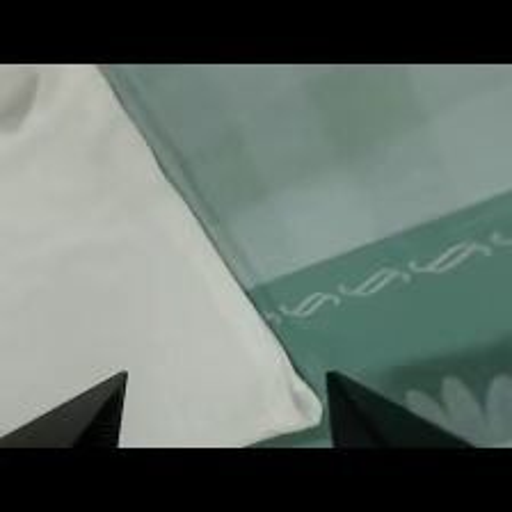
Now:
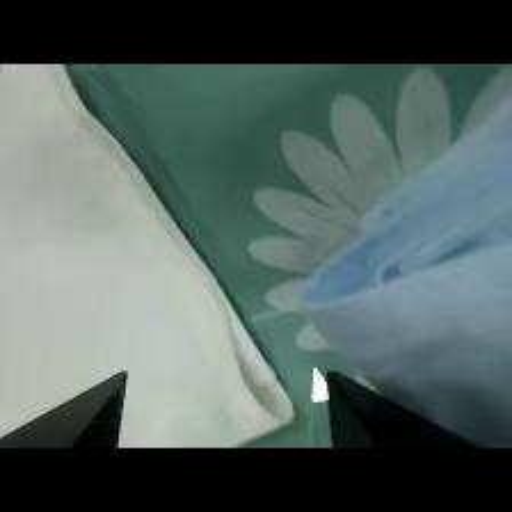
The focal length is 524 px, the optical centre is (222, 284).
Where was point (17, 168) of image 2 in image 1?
[186, 354]
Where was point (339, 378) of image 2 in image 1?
on the gripper
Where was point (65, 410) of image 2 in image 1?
on the gripper
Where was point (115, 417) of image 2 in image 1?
on the gripper
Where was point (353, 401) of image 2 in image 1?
on the gripper
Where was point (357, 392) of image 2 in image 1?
on the gripper
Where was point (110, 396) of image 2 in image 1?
on the gripper
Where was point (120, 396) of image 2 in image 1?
on the gripper
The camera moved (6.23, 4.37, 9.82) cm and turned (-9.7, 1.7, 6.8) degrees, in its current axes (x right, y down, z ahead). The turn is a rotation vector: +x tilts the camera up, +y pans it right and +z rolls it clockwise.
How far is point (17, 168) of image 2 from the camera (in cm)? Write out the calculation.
Match in image 1: (186, 354)
Lens distortion: small
Corrected for the turn = (186, 354) rotated by (9.7, -1.7, -6.8) degrees = (174, 270)
Shift in x = 174 - 17 = 157 px
Pixels from centre = 174 - 222 = -48 px
Depth = (focal length × move right - pixels from centre × move ahead) / shift = (524 × 6.23 - (-48) × 9.82) / 157 = (3264.52 - (-471.36)) / 157 = 3735.88 / 157 = 23.8 cm
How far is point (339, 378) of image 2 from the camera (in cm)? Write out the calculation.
Match in image 1: it moves with the camera, so can't triangulate
Estimated depth ≈ 18.7 cm
